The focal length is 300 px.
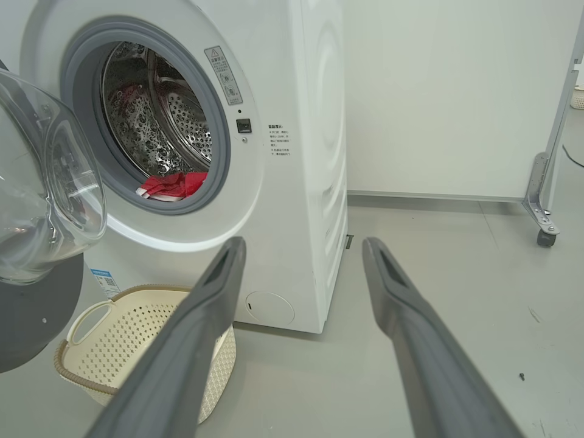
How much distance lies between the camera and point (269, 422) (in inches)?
18.03

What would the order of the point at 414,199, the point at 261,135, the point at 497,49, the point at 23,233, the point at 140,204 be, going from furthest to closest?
the point at 414,199 → the point at 497,49 → the point at 140,204 → the point at 261,135 → the point at 23,233

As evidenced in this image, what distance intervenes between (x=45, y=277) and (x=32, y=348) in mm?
99

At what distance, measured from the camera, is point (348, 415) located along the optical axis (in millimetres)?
453

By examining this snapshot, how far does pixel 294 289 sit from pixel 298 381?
0.165m

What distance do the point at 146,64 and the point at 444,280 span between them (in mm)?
833

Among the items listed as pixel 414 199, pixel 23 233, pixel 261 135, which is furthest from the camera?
pixel 414 199

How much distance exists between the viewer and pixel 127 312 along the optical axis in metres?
0.592

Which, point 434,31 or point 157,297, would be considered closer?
point 157,297

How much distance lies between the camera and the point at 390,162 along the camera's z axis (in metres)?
0.935

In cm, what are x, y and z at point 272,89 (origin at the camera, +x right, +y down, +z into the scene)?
(-2.5, -16.6, 39.5)

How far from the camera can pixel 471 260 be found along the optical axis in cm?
75.8

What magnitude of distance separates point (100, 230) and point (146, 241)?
0.203 m

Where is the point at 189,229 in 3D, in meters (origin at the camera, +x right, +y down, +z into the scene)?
(-0.192, 0.020, 0.554)

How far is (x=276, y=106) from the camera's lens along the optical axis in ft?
1.321

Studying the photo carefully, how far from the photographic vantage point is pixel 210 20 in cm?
37.3

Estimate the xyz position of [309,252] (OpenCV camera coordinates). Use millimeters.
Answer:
(28, 55, 497)

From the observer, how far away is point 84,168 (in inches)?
16.39

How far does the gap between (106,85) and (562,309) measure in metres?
0.997

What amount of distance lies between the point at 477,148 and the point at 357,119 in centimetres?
34.8

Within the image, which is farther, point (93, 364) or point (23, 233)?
point (93, 364)

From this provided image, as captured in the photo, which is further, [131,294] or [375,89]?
[375,89]

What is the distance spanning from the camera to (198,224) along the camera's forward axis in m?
0.544
